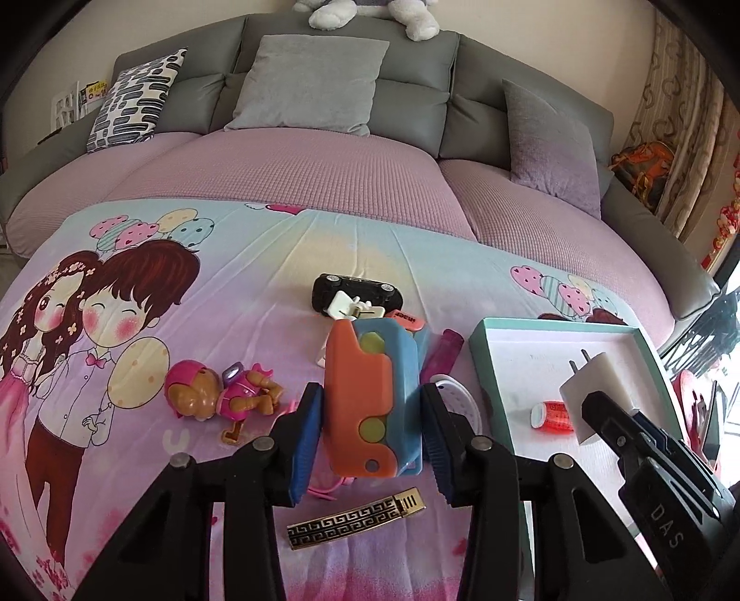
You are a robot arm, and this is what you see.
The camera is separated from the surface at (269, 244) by 27.8cm.
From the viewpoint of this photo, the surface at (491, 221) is 47.5cm away.
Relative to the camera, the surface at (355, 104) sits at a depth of 60.0cm.
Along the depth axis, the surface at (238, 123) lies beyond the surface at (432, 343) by 33.6cm.
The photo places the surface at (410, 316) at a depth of 22.7cm.
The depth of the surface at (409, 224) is 40.6cm.
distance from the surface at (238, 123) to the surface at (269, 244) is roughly 58.6cm
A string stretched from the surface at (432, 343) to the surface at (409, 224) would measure 23.5cm.
